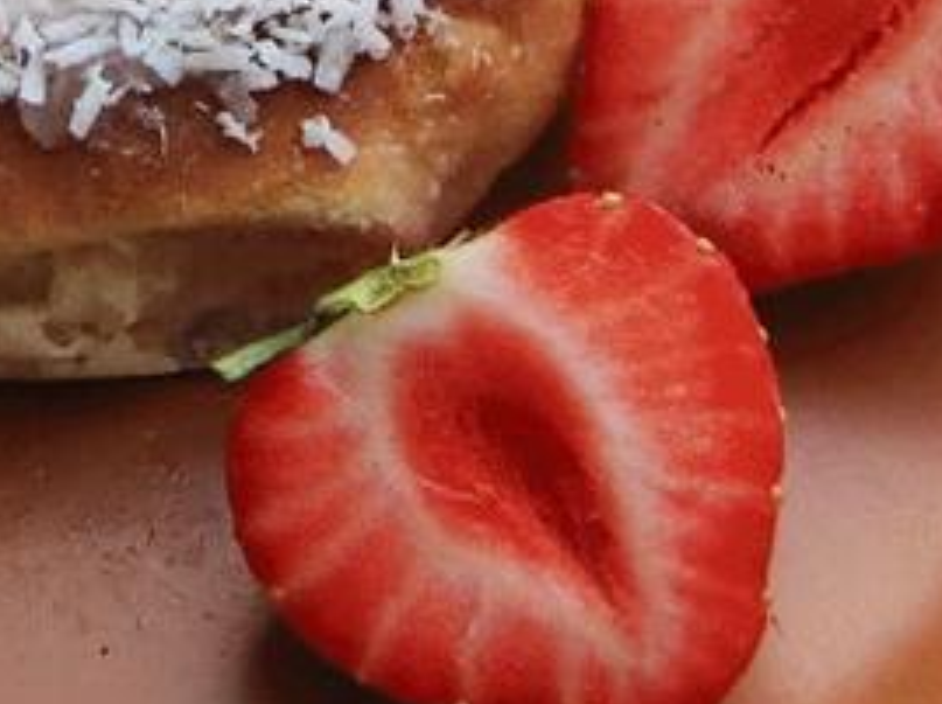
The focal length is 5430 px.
Input: i need the depth for the strawberry slice at (523, 474)
Output: It's roughly 45.2 cm from the lens.
